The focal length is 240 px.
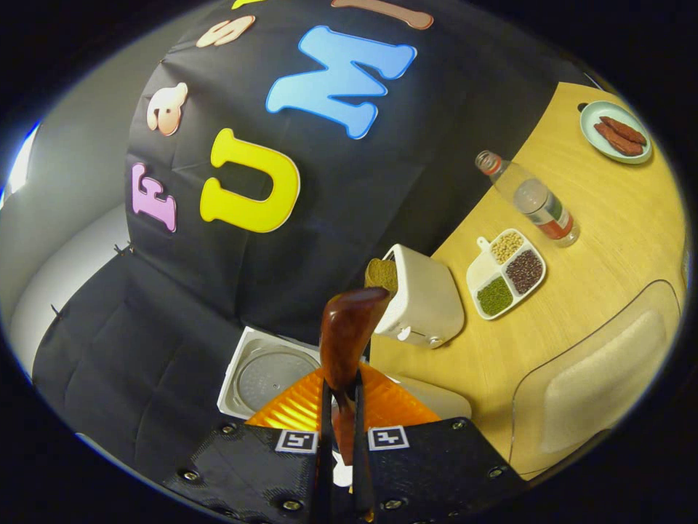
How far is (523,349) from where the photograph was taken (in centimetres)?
27.3

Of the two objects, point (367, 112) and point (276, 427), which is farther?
point (367, 112)

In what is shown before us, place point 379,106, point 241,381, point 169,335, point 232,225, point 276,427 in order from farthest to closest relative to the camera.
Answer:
point 169,335
point 232,225
point 379,106
point 241,381
point 276,427

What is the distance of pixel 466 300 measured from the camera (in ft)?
1.549

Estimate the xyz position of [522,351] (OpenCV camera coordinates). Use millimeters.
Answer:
(280, 159, 272)

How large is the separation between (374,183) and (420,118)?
0.790 feet

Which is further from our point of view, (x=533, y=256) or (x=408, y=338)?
(x=408, y=338)

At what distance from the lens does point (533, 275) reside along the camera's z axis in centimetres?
30.8

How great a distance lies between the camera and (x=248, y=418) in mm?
354

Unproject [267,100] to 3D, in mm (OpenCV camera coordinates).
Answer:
(-213, -497, 457)

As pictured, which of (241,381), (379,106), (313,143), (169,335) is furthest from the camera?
(169,335)

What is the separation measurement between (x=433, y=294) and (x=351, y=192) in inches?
14.81

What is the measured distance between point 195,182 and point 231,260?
14.00 inches

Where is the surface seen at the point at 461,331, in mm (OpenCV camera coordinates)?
(241, 167, 441)

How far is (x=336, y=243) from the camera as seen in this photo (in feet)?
2.378

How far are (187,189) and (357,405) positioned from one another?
2.872ft

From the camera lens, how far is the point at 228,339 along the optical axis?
40.03 inches

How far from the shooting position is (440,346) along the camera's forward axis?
0.476 metres

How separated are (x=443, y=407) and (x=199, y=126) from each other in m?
0.971

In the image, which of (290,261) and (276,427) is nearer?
(276,427)

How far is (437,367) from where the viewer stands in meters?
0.447

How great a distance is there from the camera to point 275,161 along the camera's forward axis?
1.893 feet

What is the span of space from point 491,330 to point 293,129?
2.285 feet
